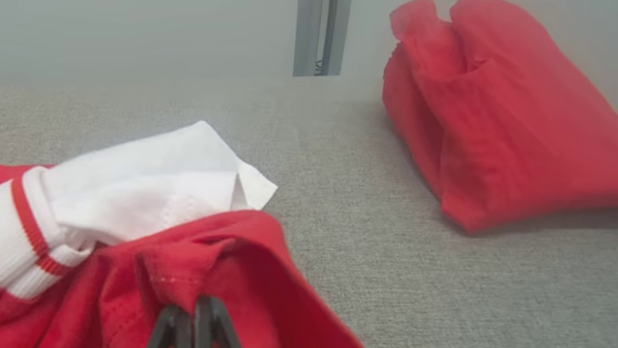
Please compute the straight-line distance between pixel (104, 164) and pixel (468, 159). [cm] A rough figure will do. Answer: 17
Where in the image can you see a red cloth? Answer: (515, 118)
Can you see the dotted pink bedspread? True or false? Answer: False
